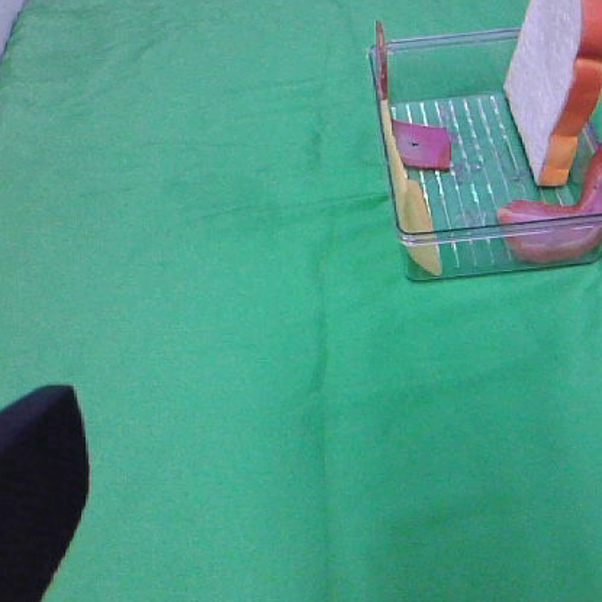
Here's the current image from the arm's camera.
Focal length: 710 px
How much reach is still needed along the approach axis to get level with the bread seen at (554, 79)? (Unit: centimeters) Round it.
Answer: 35 cm
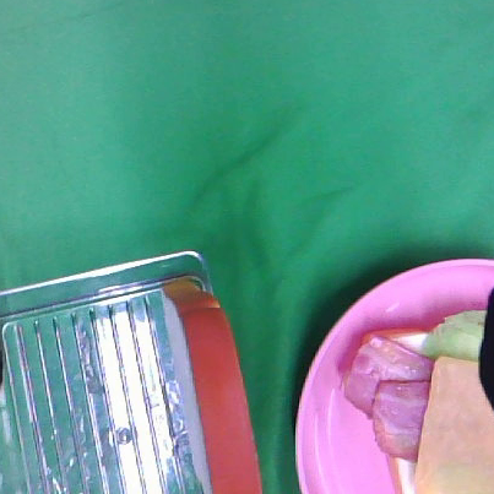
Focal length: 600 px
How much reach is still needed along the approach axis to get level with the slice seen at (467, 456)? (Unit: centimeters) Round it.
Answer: 16 cm
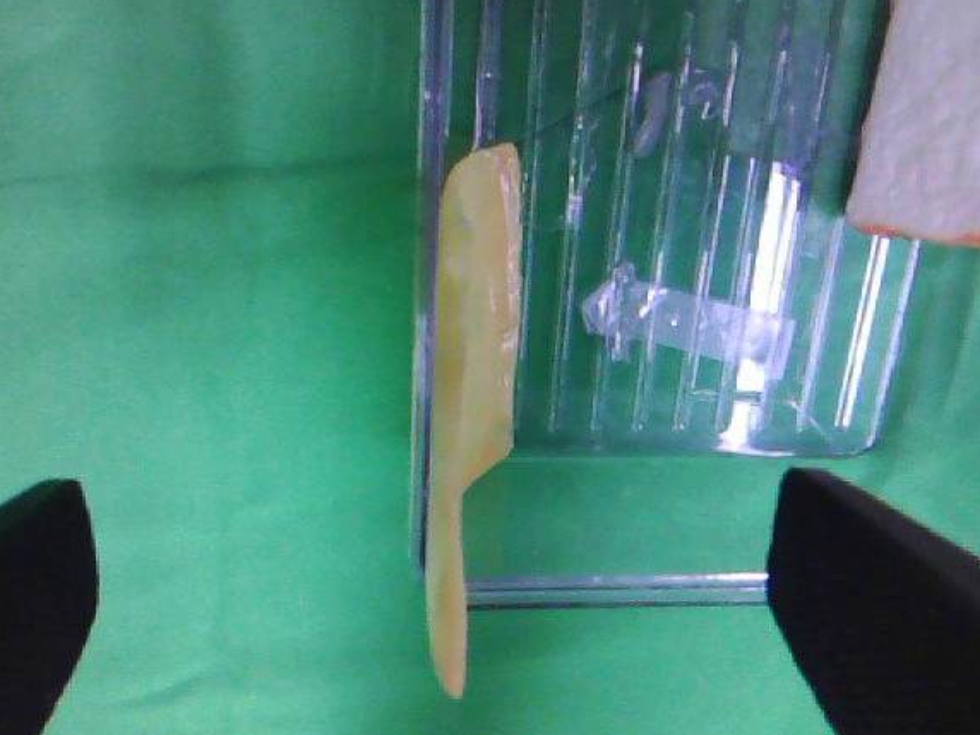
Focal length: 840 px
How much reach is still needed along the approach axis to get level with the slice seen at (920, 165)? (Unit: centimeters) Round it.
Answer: 8 cm
